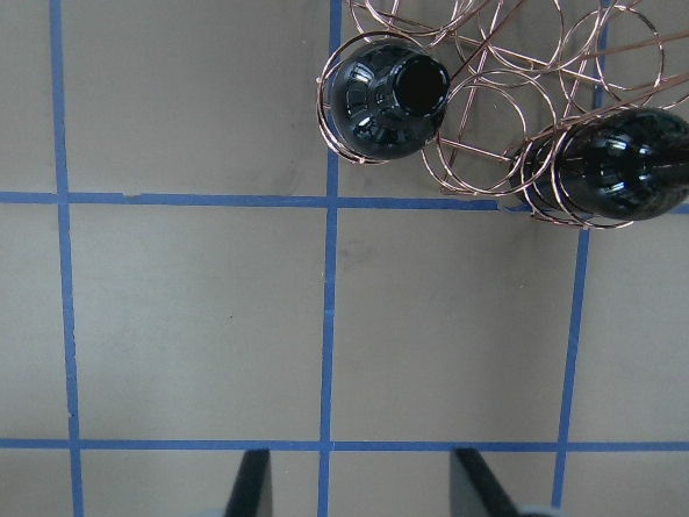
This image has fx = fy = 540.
For the fingers to point straight at the bottle near <388, 90>, how much horizontal and vertical travel is needed?
Answer:
Roughly 1.9 cm right and 13.2 cm up.
How far forward must the end effector still travel before its fingertips draw even with the bottle near <388, 90>?
Answer:
9.7 cm or so.
